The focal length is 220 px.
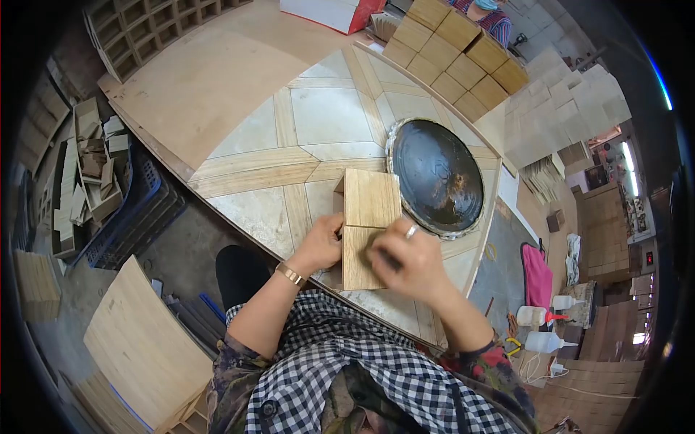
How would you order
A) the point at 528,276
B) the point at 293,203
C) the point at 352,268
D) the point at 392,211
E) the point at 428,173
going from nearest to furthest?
1. the point at 352,268
2. the point at 392,211
3. the point at 293,203
4. the point at 428,173
5. the point at 528,276

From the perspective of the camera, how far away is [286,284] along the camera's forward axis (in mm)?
299

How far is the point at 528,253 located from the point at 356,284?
61.5 centimetres

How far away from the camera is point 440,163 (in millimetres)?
485

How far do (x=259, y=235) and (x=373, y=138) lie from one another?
30.4 centimetres

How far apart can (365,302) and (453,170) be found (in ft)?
1.217

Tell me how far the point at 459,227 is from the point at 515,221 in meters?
0.290

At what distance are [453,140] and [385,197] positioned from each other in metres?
0.339

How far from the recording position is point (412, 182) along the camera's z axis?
443mm

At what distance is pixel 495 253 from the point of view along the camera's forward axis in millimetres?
491

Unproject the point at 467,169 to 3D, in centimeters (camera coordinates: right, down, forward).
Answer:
(31.2, -13.6, 51.0)

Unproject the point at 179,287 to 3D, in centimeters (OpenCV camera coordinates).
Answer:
(-80.1, 31.4, 80.4)

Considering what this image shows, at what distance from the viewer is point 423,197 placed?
1.457ft

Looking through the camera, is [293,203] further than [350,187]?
Yes

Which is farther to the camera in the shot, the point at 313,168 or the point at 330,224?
the point at 313,168

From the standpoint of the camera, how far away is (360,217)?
1.017ft

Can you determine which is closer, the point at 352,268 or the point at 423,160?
the point at 352,268

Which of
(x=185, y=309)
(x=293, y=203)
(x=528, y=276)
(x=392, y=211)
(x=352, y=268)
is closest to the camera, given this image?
(x=352, y=268)

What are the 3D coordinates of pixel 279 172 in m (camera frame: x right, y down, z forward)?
(-0.123, -0.090, 0.383)

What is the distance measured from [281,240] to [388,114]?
37.9 cm

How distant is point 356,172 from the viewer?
1.066ft

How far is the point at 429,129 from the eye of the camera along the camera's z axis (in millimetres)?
495

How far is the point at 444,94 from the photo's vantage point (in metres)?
0.538
